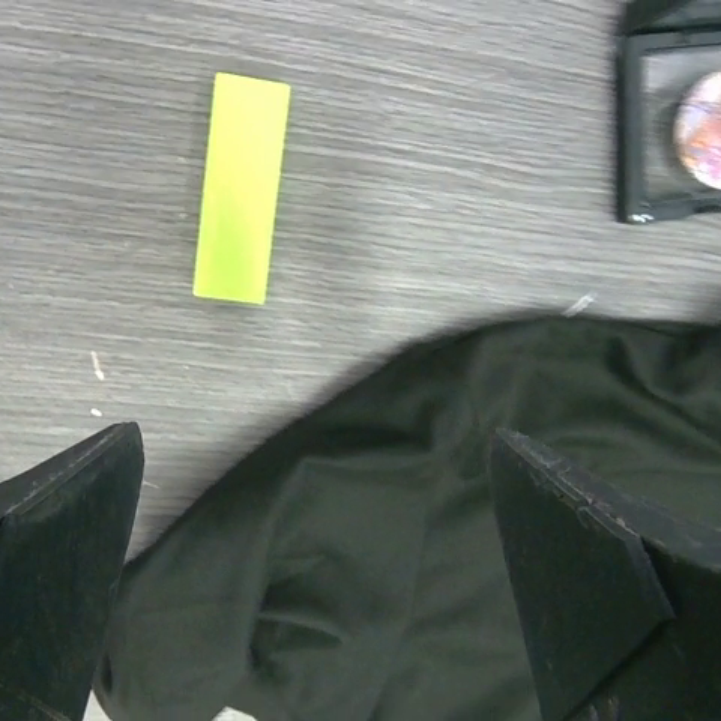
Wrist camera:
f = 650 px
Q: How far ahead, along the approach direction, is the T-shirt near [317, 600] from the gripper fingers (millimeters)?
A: 8 mm.
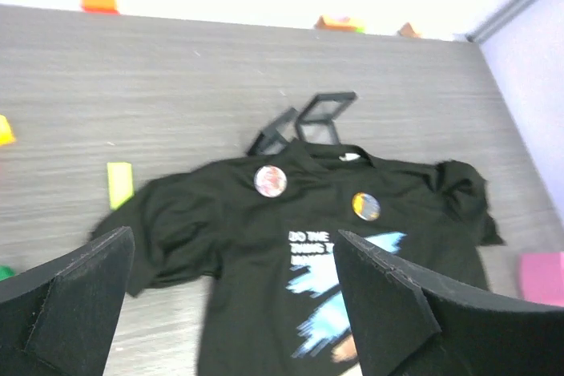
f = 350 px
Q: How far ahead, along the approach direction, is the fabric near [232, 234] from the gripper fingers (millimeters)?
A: 172 mm.
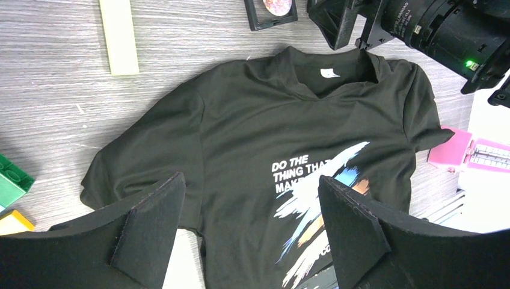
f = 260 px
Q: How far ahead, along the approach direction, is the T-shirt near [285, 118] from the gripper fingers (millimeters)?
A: 187 mm.
